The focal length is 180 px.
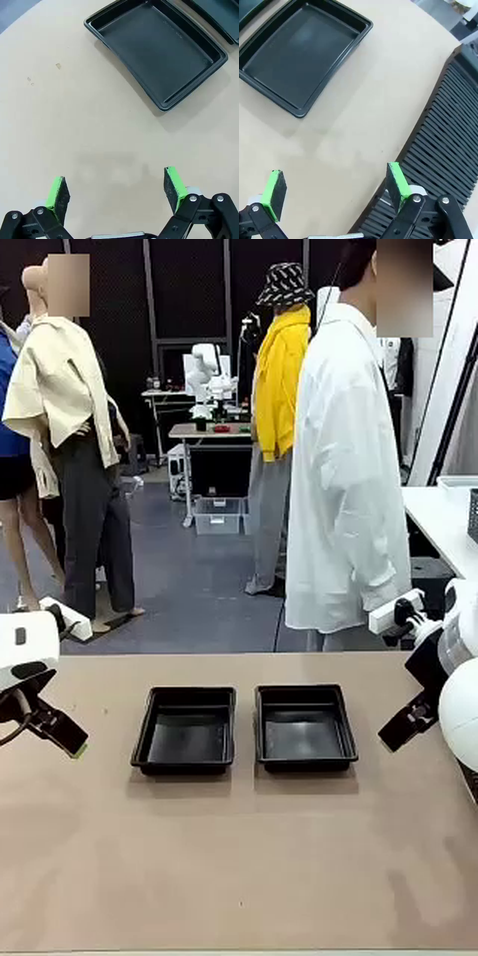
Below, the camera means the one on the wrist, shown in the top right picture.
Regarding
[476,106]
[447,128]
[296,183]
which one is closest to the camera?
[296,183]

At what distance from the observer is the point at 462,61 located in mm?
298

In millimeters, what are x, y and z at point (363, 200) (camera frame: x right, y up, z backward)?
(8, -118, -246)

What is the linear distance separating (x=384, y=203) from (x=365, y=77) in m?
0.190

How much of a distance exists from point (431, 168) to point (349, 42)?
0.241m

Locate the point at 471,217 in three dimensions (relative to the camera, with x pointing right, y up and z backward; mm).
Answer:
(253, -211, -299)

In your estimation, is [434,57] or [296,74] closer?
[296,74]

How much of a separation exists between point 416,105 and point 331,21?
0.202 metres

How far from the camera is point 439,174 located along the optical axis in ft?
0.875

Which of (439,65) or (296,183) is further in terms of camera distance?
(439,65)

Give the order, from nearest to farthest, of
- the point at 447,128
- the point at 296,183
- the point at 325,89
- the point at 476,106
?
1. the point at 296,183
2. the point at 325,89
3. the point at 447,128
4. the point at 476,106

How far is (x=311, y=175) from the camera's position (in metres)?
0.233

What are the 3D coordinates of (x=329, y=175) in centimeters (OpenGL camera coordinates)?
(-3.9, -7.9, -24.0)

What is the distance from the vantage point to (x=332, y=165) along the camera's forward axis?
24.3 cm

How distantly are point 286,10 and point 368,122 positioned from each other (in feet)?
0.725

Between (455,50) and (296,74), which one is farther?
(455,50)

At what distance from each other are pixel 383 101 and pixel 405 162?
0.099 meters

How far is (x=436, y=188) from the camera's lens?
25.9 cm

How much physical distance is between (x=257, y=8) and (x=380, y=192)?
0.347m

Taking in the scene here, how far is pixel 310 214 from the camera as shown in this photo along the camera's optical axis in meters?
0.223

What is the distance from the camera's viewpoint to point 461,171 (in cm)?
28.3

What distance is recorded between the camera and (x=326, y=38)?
26.6 centimetres

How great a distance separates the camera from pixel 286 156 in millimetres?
228
